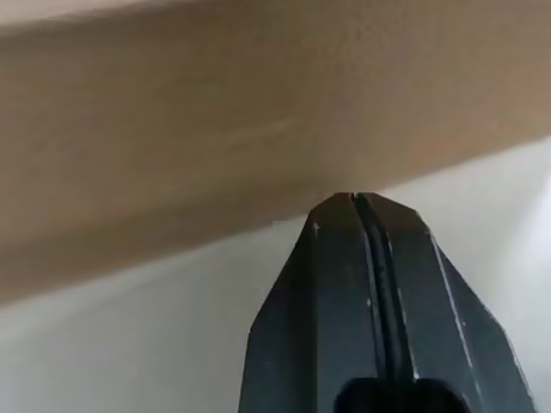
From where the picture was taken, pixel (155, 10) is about 6.5 cm away.
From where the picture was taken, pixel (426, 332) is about 6.0 cm away.
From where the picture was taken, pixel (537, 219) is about 12.6 cm away.
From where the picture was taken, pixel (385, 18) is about 7.7 cm away.
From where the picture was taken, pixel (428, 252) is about 7.1 cm away.
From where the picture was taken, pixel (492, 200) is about 12.9 cm away.
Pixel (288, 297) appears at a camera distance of 6.8 cm.
